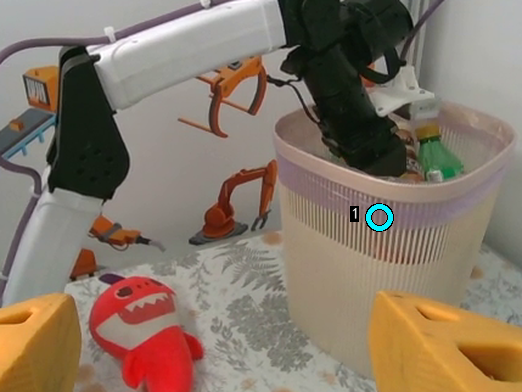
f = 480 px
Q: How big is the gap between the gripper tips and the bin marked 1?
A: Roughly 0.431 m.
